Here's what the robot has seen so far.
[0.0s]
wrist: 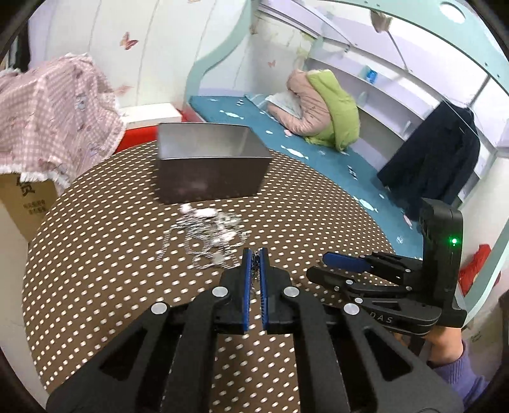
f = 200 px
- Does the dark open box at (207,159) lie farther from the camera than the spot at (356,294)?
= yes
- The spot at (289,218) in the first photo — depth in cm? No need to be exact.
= 28
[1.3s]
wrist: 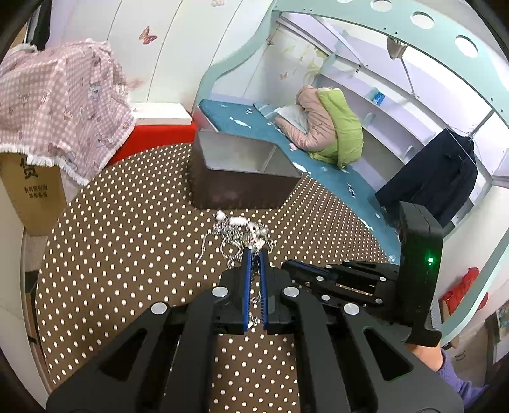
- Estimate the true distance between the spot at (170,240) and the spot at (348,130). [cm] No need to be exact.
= 141
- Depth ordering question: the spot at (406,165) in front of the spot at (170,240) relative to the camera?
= no
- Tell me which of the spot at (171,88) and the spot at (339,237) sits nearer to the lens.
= spot at (339,237)
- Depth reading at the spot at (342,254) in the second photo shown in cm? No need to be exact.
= 30
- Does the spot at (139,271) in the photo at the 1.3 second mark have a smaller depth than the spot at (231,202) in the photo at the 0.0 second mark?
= yes
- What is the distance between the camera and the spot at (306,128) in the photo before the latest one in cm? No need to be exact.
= 123
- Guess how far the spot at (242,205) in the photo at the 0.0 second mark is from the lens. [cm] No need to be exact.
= 27
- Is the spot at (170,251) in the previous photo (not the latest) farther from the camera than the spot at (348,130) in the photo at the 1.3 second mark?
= no
